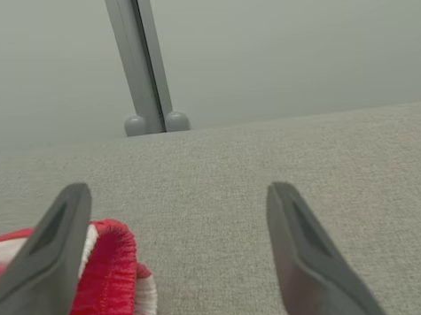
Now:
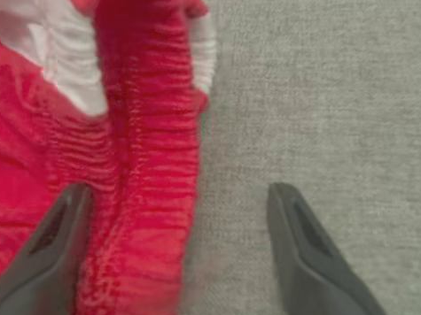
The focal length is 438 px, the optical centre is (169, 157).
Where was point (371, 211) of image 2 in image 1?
out of view
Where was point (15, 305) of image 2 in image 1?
on the gripper
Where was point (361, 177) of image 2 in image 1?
out of view
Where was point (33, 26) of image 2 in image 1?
hidden
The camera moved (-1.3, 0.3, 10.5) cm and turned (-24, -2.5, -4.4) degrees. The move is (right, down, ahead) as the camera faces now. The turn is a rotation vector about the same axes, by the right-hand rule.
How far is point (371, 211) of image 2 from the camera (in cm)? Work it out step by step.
In image 1: out of view, so can't triangulate
Depth by eye ≈ 9.7 cm
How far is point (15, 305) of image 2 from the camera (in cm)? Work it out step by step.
In image 1: it moves with the camera, so can't triangulate
Depth by eye ≈ 7.2 cm
